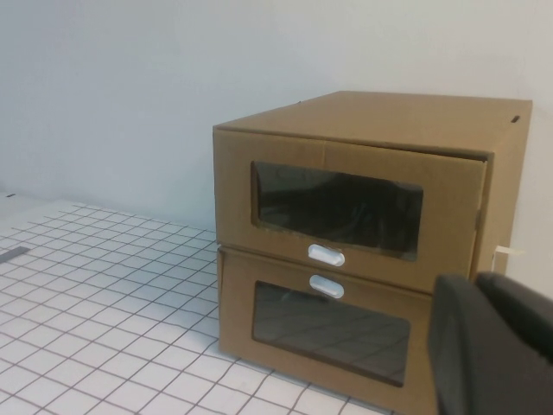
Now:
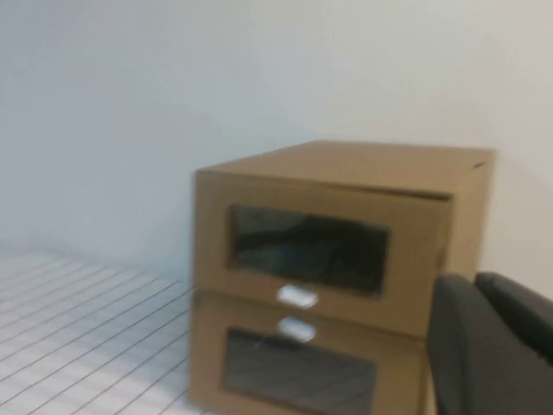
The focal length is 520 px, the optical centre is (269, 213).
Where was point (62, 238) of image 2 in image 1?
[91, 185]
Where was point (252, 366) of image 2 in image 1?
[280, 319]
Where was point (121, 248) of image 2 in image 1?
[149, 196]
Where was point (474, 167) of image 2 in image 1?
[514, 120]
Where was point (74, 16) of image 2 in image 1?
out of view
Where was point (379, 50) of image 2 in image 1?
out of view
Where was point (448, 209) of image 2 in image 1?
[486, 170]
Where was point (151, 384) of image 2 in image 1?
[185, 330]
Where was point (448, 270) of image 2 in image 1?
[485, 232]
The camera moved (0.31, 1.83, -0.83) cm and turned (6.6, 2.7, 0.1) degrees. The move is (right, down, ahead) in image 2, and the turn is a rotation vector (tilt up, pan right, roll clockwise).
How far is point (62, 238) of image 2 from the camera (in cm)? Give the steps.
Match in image 1: (91, 185)
Lens distortion: small
Without the rotation = (91, 185) rotated by (-6.6, -2.7, -0.1) degrees = (63, 245)
Shift in y = 245 - 238 = 7 px, too small to triangulate
Depth by eye ≈ 121.2 cm
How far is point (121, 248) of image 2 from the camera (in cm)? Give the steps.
Match in image 1: (149, 196)
Lens distortion: small
Without the rotation = (149, 196) rotated by (-6.6, -2.7, -0.1) degrees = (122, 256)
Shift in y = 256 - 248 = 8 px, too small to triangulate
Depth by eye ≈ 113.1 cm
